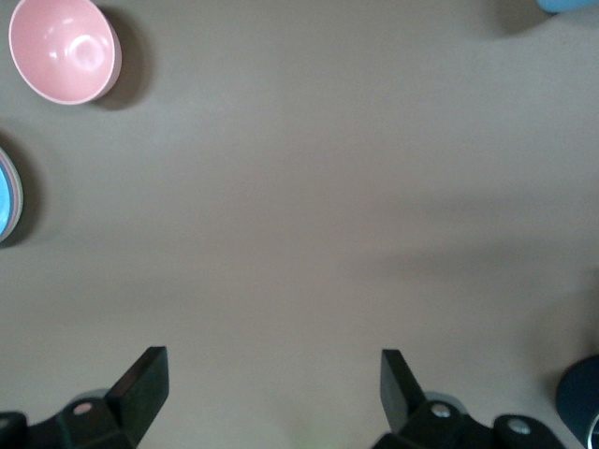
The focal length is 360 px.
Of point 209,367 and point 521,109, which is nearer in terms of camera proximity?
point 521,109

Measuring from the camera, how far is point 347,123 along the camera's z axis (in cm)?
50.4

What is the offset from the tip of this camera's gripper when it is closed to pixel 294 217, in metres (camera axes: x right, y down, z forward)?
(0.000, -0.072, 0.375)

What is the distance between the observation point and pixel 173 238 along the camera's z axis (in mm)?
559

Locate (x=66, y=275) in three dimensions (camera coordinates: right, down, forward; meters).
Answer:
(-0.383, 0.081, 0.586)

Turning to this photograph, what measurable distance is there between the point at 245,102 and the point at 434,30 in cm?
26.9

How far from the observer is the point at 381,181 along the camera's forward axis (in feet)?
1.708

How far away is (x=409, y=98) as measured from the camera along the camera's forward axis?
0.494 metres

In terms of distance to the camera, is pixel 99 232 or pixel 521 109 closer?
pixel 521 109

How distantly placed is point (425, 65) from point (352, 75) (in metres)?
0.098

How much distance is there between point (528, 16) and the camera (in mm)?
463

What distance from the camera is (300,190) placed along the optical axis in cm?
52.8

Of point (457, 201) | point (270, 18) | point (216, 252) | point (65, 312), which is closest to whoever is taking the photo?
point (270, 18)

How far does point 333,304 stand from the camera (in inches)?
22.44

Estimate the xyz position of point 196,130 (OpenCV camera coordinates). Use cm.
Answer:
(-15.2, -13.7, 51.8)

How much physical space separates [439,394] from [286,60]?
1.874 ft

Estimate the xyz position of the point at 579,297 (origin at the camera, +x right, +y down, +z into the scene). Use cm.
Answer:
(42.3, 11.0, 54.6)

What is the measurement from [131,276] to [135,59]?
326 mm

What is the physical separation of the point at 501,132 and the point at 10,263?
0.781 metres

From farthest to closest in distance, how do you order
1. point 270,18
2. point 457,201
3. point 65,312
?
point 65,312 → point 457,201 → point 270,18

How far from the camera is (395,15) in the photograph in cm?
47.1

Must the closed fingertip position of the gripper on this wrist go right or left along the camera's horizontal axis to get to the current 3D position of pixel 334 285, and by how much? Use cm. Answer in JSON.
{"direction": "right", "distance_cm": 6.1}

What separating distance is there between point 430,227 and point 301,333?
0.261 metres

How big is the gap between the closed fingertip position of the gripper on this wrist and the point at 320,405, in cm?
51.6

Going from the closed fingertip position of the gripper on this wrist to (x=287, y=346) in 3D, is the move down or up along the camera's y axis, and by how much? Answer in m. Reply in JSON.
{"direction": "down", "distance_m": 0.138}

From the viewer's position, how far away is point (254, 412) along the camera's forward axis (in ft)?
2.055
